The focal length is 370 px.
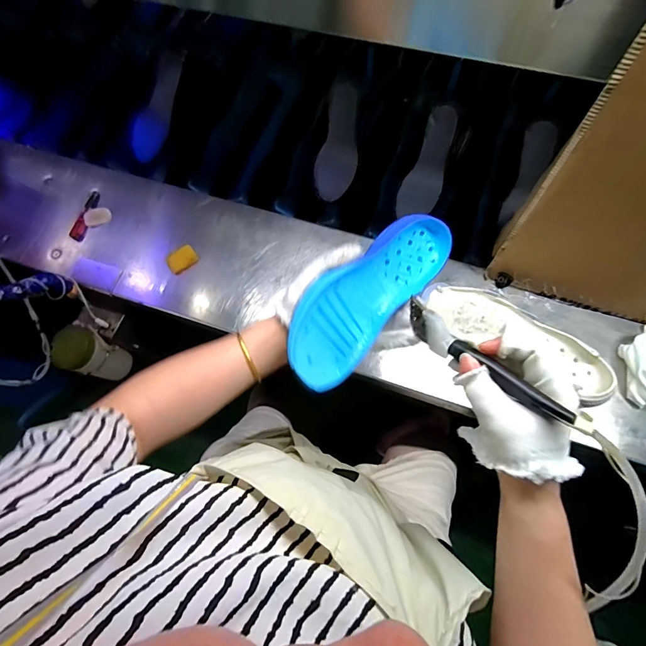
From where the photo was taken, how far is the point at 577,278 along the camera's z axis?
1.828 ft

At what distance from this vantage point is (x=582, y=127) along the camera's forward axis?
361mm

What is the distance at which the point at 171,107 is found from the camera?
2.653ft

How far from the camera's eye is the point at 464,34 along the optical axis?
0.547 metres

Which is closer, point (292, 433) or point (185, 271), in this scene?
point (292, 433)

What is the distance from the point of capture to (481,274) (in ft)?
2.085

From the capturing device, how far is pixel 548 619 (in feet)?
0.888

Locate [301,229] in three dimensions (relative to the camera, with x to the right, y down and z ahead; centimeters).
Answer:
(-4.0, -17.1, 68.0)

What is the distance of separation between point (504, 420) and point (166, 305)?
556mm

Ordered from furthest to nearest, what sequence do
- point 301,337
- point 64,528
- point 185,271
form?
point 185,271, point 301,337, point 64,528

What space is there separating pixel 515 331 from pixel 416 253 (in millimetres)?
238

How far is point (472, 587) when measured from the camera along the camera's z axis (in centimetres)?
26.5

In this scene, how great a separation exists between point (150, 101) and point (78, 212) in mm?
291

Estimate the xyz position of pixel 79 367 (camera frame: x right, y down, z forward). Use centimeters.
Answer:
(-43.9, 8.0, 67.2)

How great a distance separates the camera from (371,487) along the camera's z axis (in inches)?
19.11

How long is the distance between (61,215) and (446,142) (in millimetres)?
758

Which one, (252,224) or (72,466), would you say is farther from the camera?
(252,224)

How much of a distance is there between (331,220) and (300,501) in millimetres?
574

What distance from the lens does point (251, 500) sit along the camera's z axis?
0.807 ft

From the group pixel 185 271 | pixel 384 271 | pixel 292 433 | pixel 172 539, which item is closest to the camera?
pixel 172 539

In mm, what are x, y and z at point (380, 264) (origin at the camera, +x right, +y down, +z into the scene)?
(65, -66, 419)

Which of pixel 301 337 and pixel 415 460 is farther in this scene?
pixel 415 460

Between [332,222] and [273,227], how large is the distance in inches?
4.74
